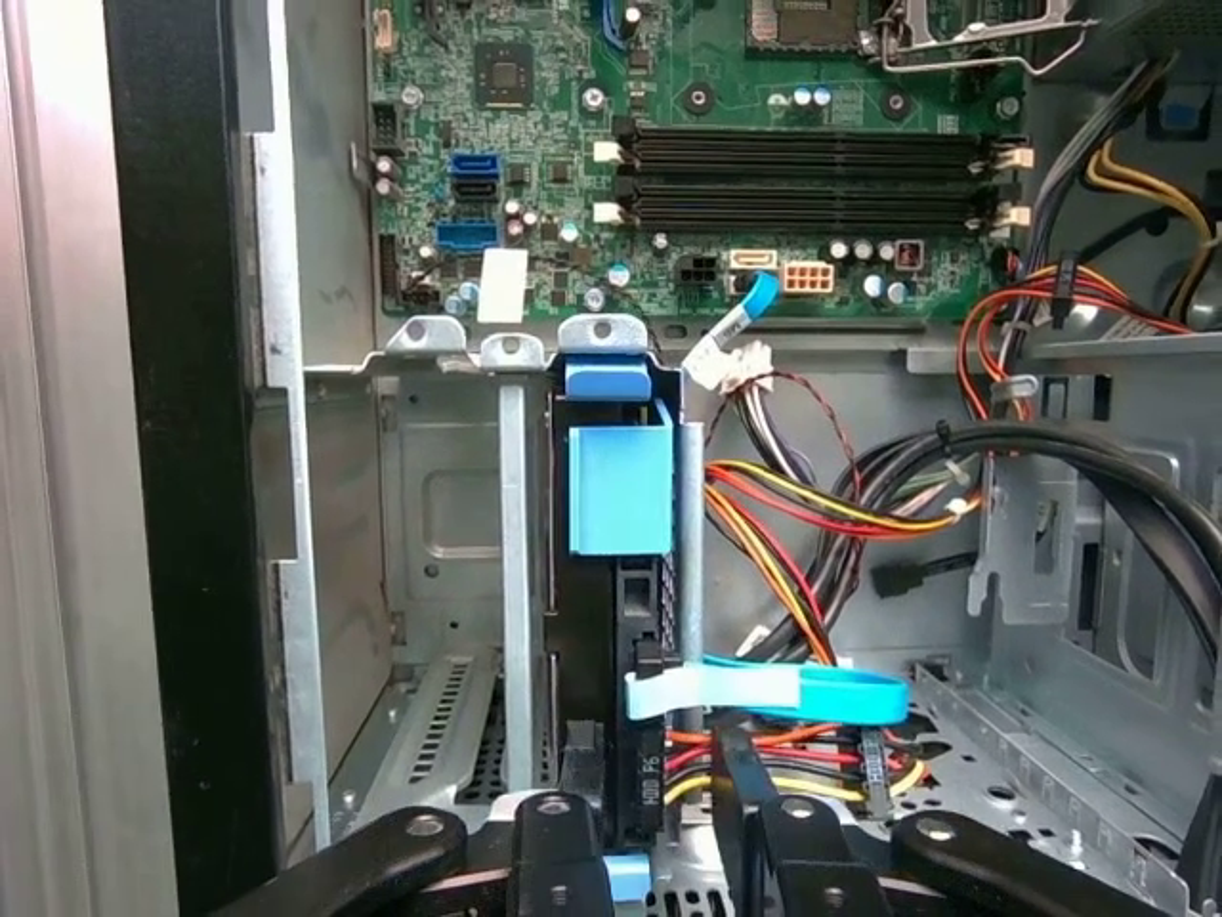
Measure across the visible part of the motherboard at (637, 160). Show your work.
Actual size: about 23.6 cm
Edges: (371, 160), (1024, 160)
Size in pixels = 1024 - 371 = 653 px
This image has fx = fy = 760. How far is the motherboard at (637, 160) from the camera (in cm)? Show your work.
Depth = focal length * actual size / size in pixels = 760 * 23.6 / 653 = 27.5 cm
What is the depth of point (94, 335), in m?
0.295
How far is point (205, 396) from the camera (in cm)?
13.0
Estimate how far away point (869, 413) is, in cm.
31.2
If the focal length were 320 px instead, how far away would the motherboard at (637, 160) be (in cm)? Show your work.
Depth = focal length * actual size / size in pixels = 320 * 23.6 / 653 = 11.6 cm
